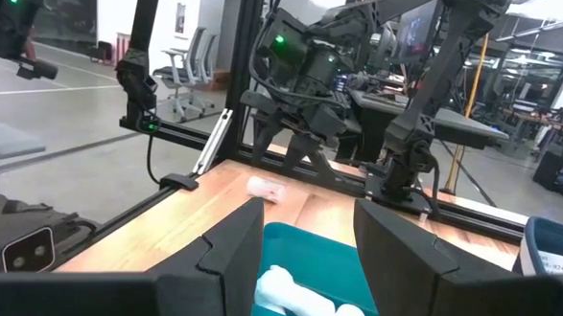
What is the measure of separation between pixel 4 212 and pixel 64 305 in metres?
0.370

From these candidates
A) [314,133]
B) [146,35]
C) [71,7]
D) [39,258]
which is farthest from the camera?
[71,7]

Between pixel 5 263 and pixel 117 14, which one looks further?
pixel 117 14

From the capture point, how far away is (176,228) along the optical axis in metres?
0.422

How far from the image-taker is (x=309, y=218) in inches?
20.33

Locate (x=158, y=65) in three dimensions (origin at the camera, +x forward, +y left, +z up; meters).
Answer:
(3.882, 1.542, 1.165)

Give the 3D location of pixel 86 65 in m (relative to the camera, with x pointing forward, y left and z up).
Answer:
(4.637, 2.929, 1.394)

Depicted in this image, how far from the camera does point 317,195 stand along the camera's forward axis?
1.990ft

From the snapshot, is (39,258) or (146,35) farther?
(146,35)

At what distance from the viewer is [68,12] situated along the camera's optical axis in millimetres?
4363

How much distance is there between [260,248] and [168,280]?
0.062m

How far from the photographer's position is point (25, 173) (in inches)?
77.29

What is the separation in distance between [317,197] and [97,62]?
16.868 feet

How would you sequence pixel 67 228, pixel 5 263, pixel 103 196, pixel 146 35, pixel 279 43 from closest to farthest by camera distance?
1. pixel 5 263
2. pixel 67 228
3. pixel 279 43
4. pixel 146 35
5. pixel 103 196

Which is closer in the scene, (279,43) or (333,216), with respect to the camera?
(279,43)

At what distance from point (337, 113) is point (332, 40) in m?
0.108

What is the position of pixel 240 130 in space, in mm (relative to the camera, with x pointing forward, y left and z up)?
(673, 89, 59)

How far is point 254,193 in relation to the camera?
0.543 meters

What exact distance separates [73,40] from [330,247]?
215.49 inches

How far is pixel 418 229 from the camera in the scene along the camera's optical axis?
0.079 meters

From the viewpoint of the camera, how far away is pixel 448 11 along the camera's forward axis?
1.705ft

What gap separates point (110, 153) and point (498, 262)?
2.640 m

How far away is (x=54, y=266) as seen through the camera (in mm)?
312
